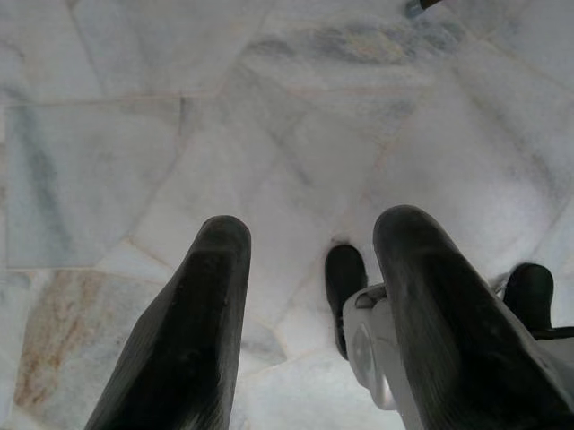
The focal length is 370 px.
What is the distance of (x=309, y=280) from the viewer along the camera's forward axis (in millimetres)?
636

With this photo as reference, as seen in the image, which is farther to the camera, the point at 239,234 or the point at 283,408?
the point at 283,408

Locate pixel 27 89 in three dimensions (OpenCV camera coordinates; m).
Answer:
(-0.502, -0.240, 0.687)

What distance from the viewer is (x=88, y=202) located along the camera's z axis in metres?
0.667

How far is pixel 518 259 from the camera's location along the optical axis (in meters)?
0.625

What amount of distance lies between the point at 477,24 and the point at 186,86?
0.530 m

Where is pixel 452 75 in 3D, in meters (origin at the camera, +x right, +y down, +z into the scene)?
(0.285, -0.245, 0.637)

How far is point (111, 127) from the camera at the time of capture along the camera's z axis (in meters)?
0.670

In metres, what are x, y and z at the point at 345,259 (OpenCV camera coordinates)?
(0.093, 0.076, 0.615)

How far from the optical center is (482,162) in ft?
2.071

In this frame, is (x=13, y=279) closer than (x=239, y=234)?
No

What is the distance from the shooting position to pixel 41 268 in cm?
66.7

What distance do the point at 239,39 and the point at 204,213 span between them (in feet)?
1.059

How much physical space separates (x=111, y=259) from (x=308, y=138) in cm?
41.8

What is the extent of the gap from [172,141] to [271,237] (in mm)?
252

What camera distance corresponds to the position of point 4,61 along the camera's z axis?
2.277 feet

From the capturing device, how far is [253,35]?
2.159ft

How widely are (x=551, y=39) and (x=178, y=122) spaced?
0.675 meters

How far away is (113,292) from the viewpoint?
25.83 inches

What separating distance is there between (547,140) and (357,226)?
0.364 metres

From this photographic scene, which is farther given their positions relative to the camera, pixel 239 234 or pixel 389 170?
pixel 389 170
